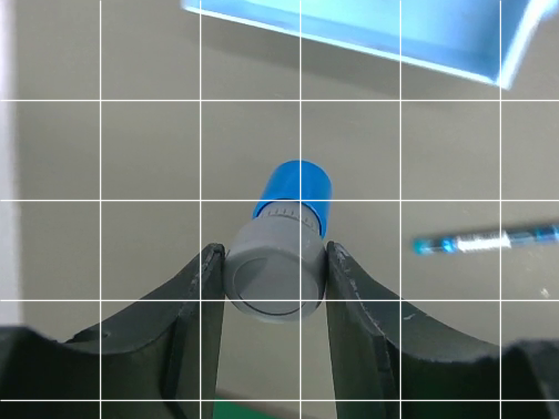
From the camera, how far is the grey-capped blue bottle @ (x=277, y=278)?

130mm

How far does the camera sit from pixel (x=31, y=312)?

514mm

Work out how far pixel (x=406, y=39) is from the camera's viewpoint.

259mm

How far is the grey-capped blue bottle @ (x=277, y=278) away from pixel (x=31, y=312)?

496mm

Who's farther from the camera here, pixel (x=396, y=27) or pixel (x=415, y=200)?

Pixel (x=415, y=200)

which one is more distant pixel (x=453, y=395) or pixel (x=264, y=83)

Pixel (x=264, y=83)

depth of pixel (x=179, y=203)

373mm

